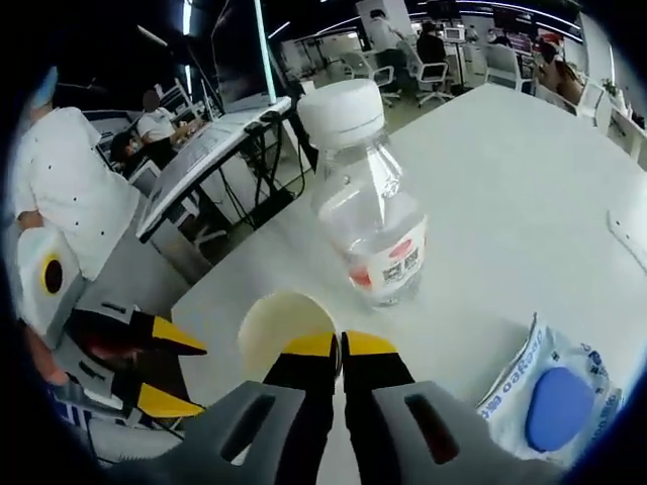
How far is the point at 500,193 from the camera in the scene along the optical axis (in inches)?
8.34

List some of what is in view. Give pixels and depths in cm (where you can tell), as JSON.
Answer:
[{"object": "white shirt", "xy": [61, 202]}, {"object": "keyboard", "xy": [207, 152], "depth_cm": 20.9}, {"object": "blue-and-white sealed packet", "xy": [551, 389]}, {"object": "bottle", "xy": [369, 217], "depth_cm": 8.9}, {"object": "cup", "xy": [275, 325], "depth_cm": 13.0}]

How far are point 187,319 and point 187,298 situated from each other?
0.04 metres

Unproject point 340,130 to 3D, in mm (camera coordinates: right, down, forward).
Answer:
(2, -36, 66)

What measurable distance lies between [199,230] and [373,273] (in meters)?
1.85

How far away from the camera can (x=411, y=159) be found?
1.012 feet

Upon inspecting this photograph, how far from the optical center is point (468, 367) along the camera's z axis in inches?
4.80

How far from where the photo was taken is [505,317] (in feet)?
0.43

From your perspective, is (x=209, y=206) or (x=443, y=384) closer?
(x=443, y=384)

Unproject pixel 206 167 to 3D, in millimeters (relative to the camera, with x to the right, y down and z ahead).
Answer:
(-146, -79, 205)

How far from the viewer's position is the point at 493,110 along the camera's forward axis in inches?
13.94

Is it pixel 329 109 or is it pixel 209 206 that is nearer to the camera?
pixel 329 109

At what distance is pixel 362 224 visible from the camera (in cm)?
9.2

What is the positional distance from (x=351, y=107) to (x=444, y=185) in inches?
9.43

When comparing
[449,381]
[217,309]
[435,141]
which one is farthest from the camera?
[435,141]

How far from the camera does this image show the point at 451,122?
0.35 metres

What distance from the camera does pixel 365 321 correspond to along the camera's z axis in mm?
180

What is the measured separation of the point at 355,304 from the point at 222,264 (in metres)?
0.21
